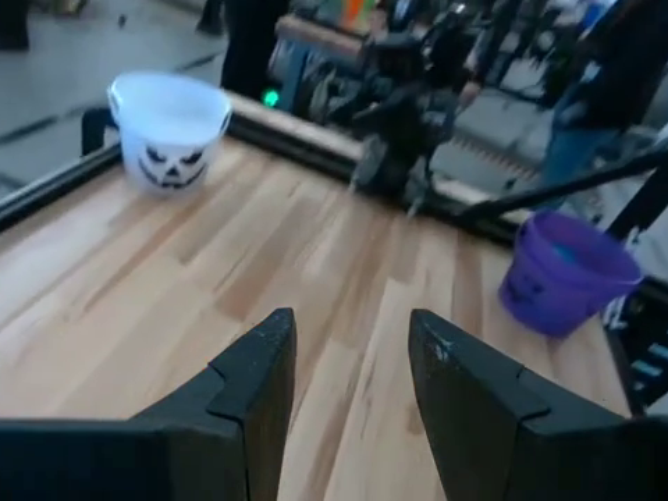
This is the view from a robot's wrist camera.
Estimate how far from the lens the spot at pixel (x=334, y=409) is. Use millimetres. 421
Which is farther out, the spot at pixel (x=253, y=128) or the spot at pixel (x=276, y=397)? spot at pixel (x=253, y=128)
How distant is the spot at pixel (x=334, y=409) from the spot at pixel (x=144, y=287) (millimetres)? 235
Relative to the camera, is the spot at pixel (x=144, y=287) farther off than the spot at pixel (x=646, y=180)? no
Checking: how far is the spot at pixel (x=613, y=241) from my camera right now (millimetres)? 623
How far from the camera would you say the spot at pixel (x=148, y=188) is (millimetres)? 599
